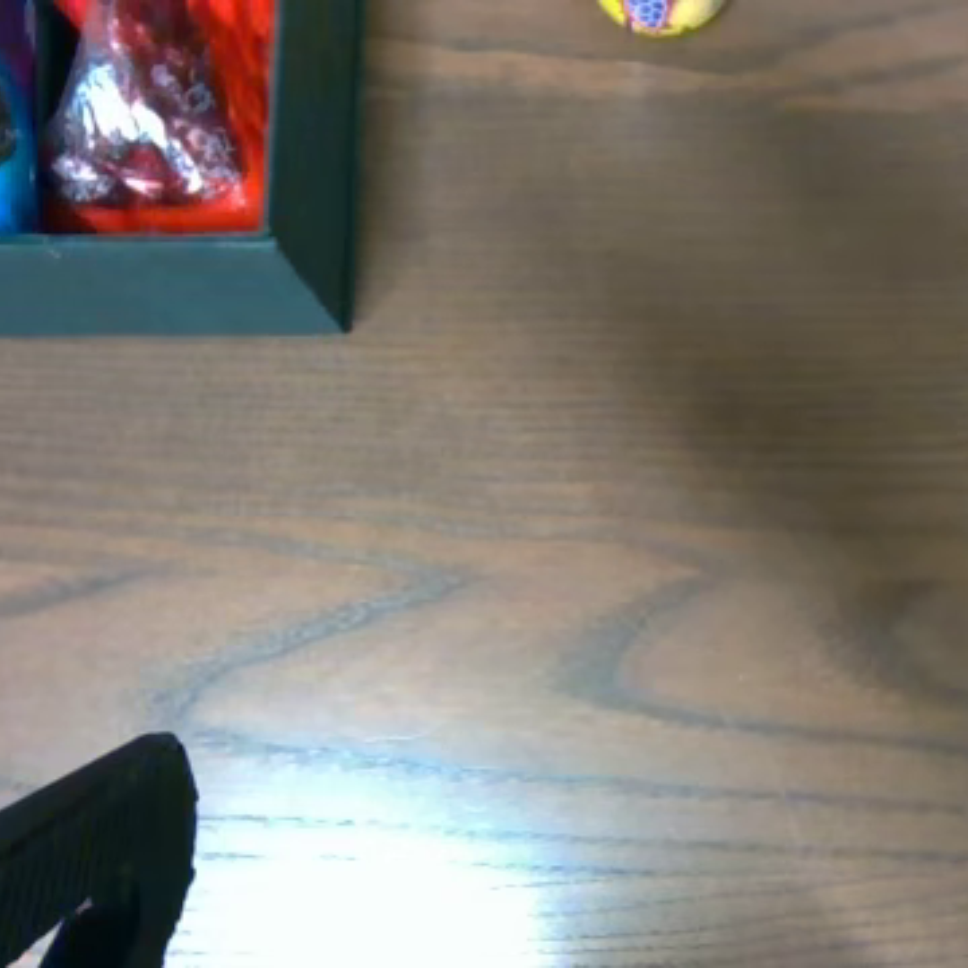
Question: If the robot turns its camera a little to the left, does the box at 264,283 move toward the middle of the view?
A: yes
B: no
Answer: A

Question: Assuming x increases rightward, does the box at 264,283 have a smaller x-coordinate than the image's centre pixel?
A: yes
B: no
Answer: A

